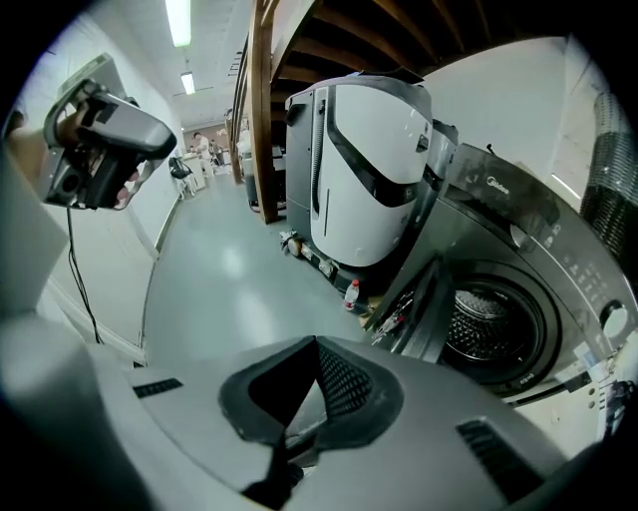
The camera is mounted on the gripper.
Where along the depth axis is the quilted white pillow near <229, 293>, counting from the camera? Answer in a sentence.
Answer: I can't answer that: there isn't a quilted white pillow in the photo.
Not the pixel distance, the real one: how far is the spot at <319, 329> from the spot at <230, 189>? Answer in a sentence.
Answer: The spot at <230, 189> lies at a distance from the spot at <319, 329> of about 2854 millimeters.
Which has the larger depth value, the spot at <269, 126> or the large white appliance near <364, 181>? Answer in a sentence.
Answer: Measured from the camera, the farther of the spot at <269, 126> and the large white appliance near <364, 181> is the spot at <269, 126>.
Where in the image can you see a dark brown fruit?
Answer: No dark brown fruit in view, so I can't say.
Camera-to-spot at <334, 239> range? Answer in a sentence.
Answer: Relative to the camera, the spot at <334, 239> sits at a depth of 730 millimeters.
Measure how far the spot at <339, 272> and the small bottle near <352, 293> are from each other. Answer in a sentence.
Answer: The estimated distance from the small bottle near <352, 293> to the spot at <339, 272> is 133 millimeters.
